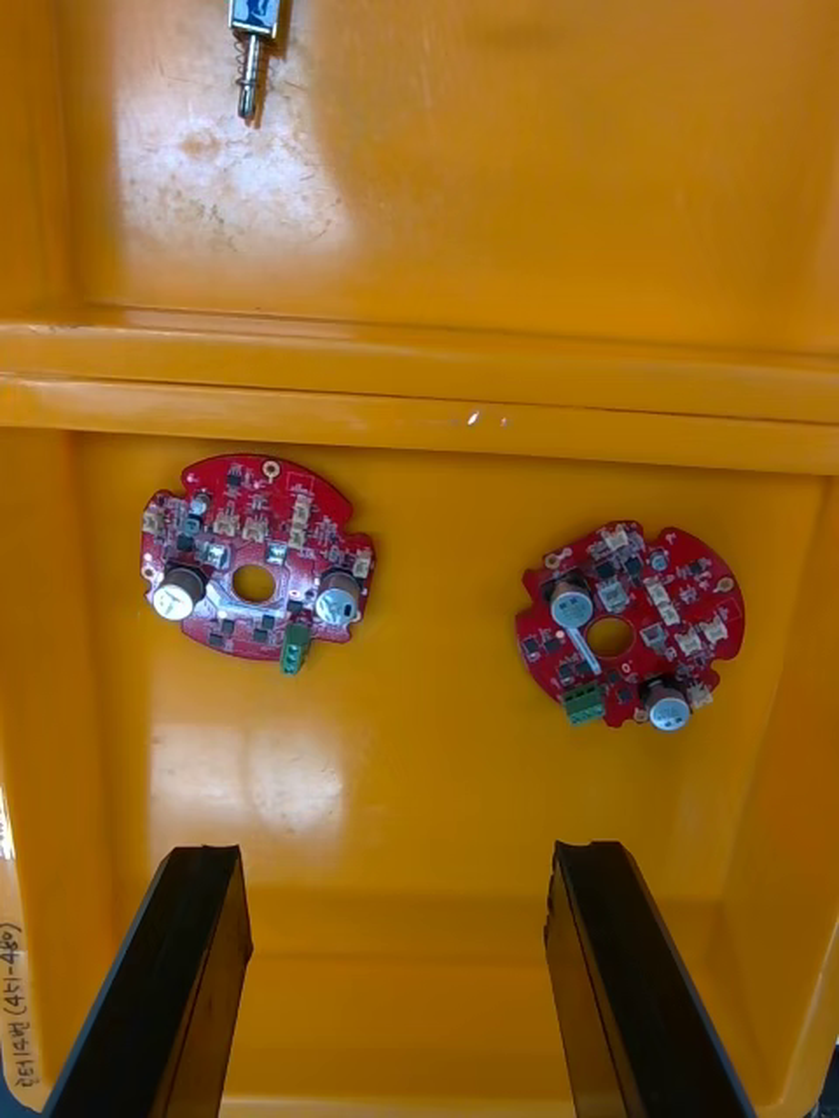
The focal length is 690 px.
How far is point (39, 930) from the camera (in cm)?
27.1
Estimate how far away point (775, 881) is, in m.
0.299
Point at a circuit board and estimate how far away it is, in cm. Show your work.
Position in the image: (677, 607)
Edge pixels: (520, 644), (742, 597)
Size in the image = √((742 - 520)² + (644 - 597)²) = 227 px
Physical size ≈ 9.1 cm
Distance = focal length · physical size / size in the image = 690 · 9.1 / 227 = 27.7 cm
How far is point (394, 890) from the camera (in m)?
0.335
